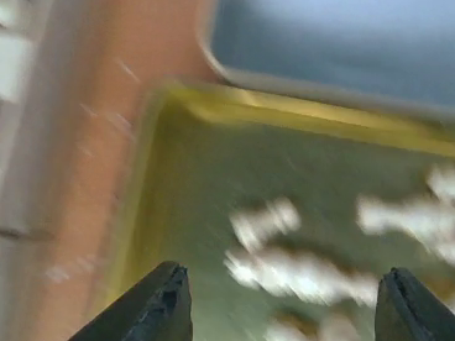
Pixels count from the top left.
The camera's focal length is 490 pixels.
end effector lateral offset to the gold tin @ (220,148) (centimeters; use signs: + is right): -3.2
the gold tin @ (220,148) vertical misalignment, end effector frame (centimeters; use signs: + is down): 4.6
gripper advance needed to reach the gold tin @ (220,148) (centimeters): 12.8
